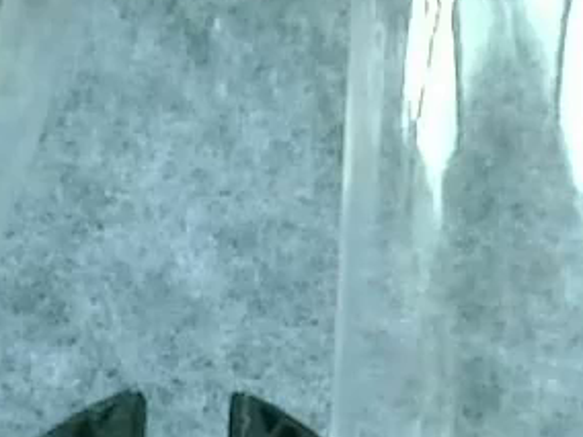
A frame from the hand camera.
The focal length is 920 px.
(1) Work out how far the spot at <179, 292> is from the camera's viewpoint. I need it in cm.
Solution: approximately 13.4 centimetres
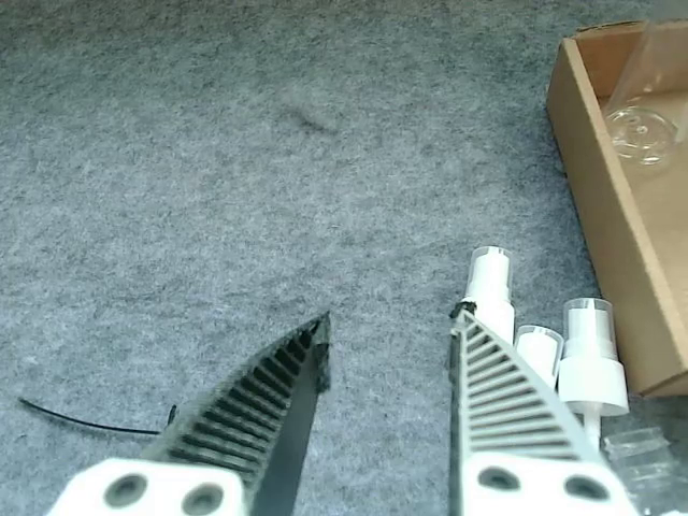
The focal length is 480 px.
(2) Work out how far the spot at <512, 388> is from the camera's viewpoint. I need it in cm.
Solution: approximately 9.7 centimetres
